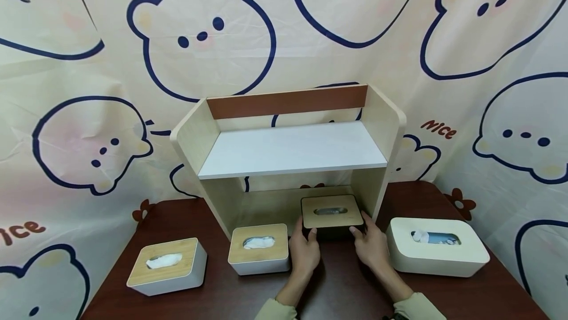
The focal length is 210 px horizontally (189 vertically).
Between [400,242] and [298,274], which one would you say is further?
[400,242]

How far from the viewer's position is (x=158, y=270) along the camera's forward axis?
47.0 cm

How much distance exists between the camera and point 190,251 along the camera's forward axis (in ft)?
1.644

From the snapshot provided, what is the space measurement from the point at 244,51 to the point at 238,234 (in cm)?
46.8

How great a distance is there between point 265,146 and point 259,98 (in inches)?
5.03

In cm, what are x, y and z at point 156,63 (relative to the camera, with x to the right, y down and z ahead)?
(-27.8, -22.6, 44.5)

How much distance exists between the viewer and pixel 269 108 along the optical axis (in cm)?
52.7

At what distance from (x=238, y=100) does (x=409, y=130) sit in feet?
1.579

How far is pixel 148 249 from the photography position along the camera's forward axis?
51.7 centimetres

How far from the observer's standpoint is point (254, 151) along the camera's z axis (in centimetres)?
50.6

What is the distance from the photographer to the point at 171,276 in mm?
459

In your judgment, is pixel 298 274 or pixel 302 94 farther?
pixel 302 94

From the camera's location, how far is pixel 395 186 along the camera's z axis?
2.527 feet

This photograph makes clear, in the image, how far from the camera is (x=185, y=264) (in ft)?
1.578

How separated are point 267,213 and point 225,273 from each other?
0.203m

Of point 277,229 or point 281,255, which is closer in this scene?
point 281,255

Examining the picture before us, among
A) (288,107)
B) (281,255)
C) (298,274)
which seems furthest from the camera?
(288,107)

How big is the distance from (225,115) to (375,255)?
494mm

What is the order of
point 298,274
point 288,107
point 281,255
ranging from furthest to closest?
point 288,107, point 281,255, point 298,274

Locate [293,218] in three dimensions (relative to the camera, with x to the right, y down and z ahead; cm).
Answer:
(1.4, 18.7, 62.0)

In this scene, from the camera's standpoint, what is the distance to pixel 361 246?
47.3 centimetres

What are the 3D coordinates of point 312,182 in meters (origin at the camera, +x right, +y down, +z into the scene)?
(0.082, 0.083, 0.738)

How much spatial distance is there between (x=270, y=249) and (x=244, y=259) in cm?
6.2
